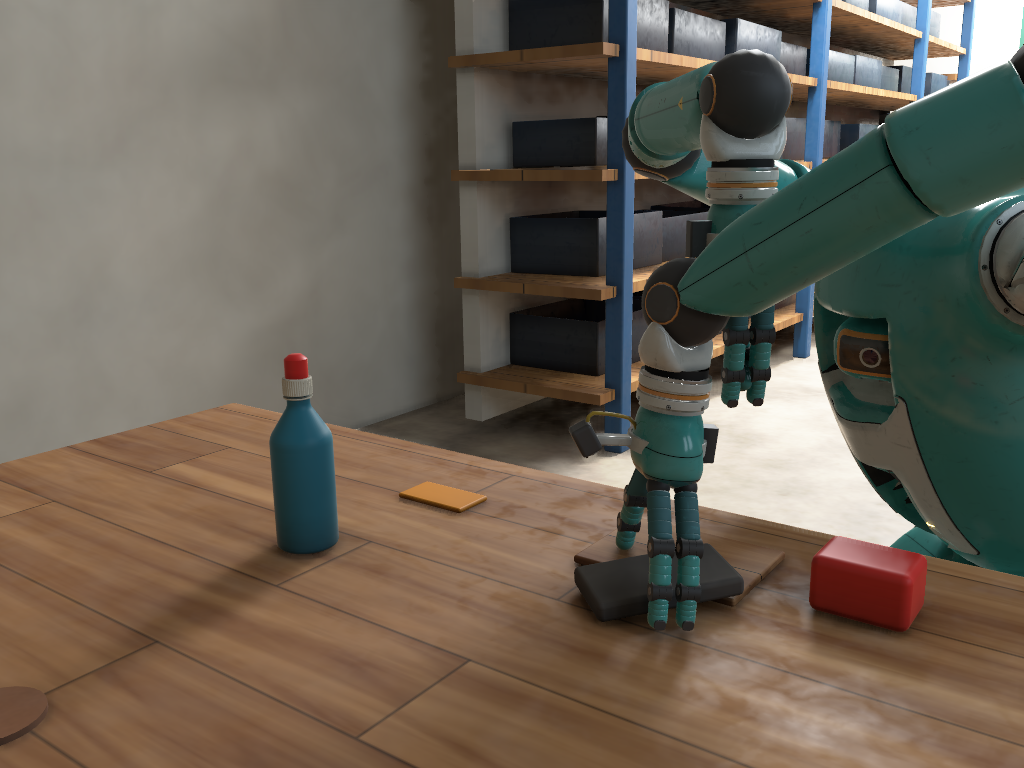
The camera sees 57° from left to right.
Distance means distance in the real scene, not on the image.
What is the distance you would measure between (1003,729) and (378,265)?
3614 mm

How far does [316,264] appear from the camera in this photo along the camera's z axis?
375.1cm

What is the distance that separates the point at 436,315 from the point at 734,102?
3.68 meters

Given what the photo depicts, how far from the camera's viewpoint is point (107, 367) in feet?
10.10

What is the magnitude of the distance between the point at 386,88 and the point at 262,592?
344.0cm

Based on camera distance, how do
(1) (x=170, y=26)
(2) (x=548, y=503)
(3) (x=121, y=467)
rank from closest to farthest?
(2) (x=548, y=503) < (3) (x=121, y=467) < (1) (x=170, y=26)

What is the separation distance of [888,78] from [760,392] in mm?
6629

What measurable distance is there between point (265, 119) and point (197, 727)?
3.16 metres

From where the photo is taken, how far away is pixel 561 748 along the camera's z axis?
601 millimetres

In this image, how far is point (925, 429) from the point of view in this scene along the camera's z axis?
3.267ft

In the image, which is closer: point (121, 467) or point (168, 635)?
point (168, 635)

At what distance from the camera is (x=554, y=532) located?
0.95 meters

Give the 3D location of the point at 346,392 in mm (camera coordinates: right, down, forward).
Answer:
(-705, 36, 3978)

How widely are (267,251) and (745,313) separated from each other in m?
3.08

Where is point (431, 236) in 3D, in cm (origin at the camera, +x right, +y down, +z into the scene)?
(-36.9, -67.7, 428.8)

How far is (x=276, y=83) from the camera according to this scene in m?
3.48

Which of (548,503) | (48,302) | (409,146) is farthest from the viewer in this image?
(409,146)

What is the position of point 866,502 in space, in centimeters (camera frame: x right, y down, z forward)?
(118.5, 39.6, 312.2)

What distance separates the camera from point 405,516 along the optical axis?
39.13 inches

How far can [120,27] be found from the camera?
9.726 ft

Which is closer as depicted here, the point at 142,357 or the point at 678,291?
the point at 678,291

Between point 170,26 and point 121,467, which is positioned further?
point 170,26

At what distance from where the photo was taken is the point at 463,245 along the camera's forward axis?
383.3 cm
